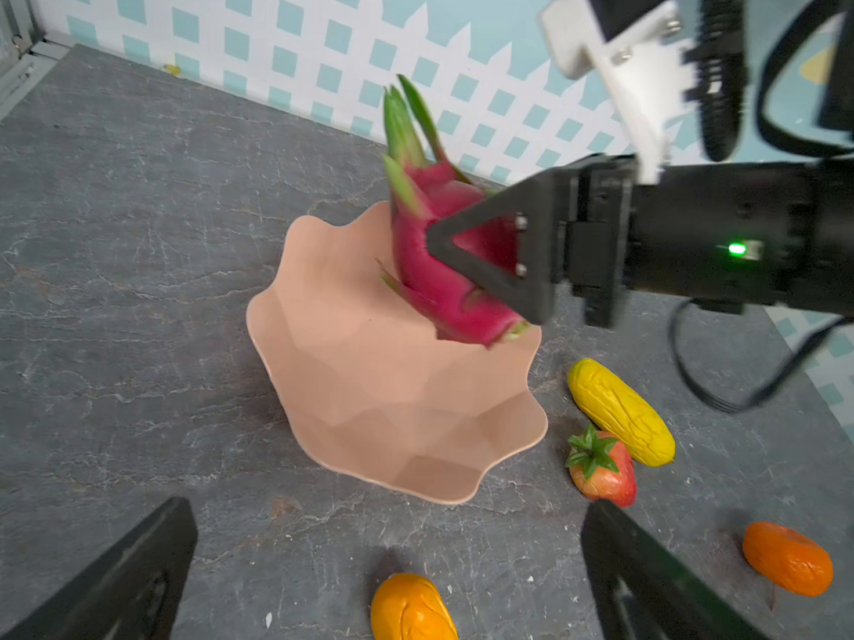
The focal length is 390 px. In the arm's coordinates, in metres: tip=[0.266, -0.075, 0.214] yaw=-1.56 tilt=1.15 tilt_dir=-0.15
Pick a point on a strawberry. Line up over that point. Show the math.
Strawberry: pixel (600, 463)
Going straight down, the gripper lands at: (271, 588)
Gap right in the picture ≈ 0.257 m
Gap up in the picture ≈ 0.081 m
Picture right, in the arm's axes = (cos(yaw), sin(yaw)) = (cos(-1.56), sin(-1.56)) = (0.011, -1.000)
Picture up, in the arm's axes = (-sin(yaw), cos(yaw)) = (1.000, 0.011)
Move = gap right * picture right + gap up * picture up = 0.257 * (0.011, -1.000) + 0.081 * (1.000, 0.011) = (0.084, -0.256) m
Target = tip + move = (0.266, -0.075) + (0.084, -0.256) = (0.350, -0.331) m
Length of the move = sqrt(0.084^2 + (-0.256)^2) = 0.269 m
Lined up already (within 0.02 m)? 0.269 >= 0.02, so no
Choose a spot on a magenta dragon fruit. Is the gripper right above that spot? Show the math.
Magenta dragon fruit: pixel (434, 190)
Going straight down, the gripper lands at: (271, 588)
Gap right in the picture ≈ 0.049 m
Gap up in the picture ≈ 0.184 m
Picture right, in the arm's axes = (cos(yaw), sin(yaw)) = (cos(-1.56), sin(-1.56)) = (0.011, -1.000)
Picture up, in the arm's axes = (-sin(yaw), cos(yaw)) = (1.000, 0.011)
Move = gap right * picture right + gap up * picture up = 0.049 * (0.011, -1.000) + 0.184 * (1.000, 0.011) = (0.185, -0.047) m
Target = tip + move = (0.266, -0.075) + (0.185, -0.047) = (0.451, -0.122) m
Length of the move = sqrt(0.185^2 + (-0.047)^2) = 0.191 m
Lined up (within 0.02 m)? 0.191 >= 0.02, so no
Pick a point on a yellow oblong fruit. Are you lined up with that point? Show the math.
Yellow oblong fruit: pixel (608, 400)
Going straight down, the gripper lands at: (271, 588)
Gap right in the picture ≈ 0.299 m
Gap up in the picture ≈ 0.143 m
Picture right, in the arm's axes = (cos(yaw), sin(yaw)) = (cos(-1.56), sin(-1.56)) = (0.011, -1.000)
Picture up, in the arm's axes = (-sin(yaw), cos(yaw)) = (1.000, 0.011)
Move = gap right * picture right + gap up * picture up = 0.299 * (0.011, -1.000) + 0.143 * (1.000, 0.011) = (0.146, -0.297) m
Target = tip + move = (0.266, -0.075) + (0.146, -0.297) = (0.412, -0.372) m
Length of the move = sqrt(0.146^2 + (-0.297)^2) = 0.331 m
Lined up (within 0.02 m)? 0.331 >= 0.02, so no
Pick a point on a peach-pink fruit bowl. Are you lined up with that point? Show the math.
Peach-pink fruit bowl: pixel (411, 410)
Going straight down, the gripper lands at: (271, 588)
Gap right in the picture ≈ 0.097 m
Gap up in the picture ≈ 0.119 m
Picture right, in the arm's axes = (cos(yaw), sin(yaw)) = (cos(-1.56), sin(-1.56)) = (0.011, -1.000)
Picture up, in the arm's axes = (-sin(yaw), cos(yaw)) = (1.000, 0.011)
Move = gap right * picture right + gap up * picture up = 0.097 * (0.011, -1.000) + 0.119 * (1.000, 0.011) = (0.120, -0.096) m
Target = tip + move = (0.266, -0.075) + (0.120, -0.096) = (0.386, -0.171) m
Length of the move = sqrt(0.120^2 + (-0.096)^2) = 0.154 m
Lined up (within 0.02 m)? 0.154 >= 0.02, so no
